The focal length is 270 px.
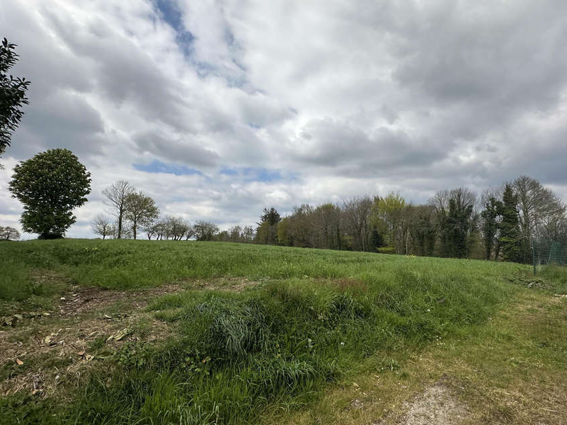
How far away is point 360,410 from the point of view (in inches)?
121

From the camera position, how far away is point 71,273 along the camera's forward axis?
8868 millimetres

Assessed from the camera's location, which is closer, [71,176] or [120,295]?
[120,295]

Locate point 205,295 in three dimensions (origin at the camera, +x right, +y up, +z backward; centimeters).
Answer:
(-152, -168, -570)

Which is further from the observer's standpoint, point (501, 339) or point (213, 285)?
point (213, 285)

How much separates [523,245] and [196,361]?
37975mm

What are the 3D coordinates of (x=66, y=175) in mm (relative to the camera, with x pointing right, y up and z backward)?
(-20093, 3429, -27880)

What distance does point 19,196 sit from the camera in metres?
26.9

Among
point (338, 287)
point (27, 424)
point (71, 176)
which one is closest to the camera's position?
point (27, 424)

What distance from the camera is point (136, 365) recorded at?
3528mm

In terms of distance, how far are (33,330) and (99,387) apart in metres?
1.81

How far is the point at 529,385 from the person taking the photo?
3.37 meters

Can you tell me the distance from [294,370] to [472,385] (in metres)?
2.41

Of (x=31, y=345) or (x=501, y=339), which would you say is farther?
(x=501, y=339)

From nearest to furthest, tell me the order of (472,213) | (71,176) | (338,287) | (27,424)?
(27,424) < (338,287) < (71,176) < (472,213)

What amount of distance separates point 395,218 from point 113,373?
1706 inches

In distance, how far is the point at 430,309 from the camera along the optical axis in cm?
605

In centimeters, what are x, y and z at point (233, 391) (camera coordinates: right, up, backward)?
(-56, -210, -324)

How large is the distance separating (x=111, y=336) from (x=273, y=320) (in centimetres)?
233

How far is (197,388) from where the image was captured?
333 cm

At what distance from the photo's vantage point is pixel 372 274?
7.35 m

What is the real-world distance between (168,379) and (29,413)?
1.20m

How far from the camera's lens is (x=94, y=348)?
3.72 metres
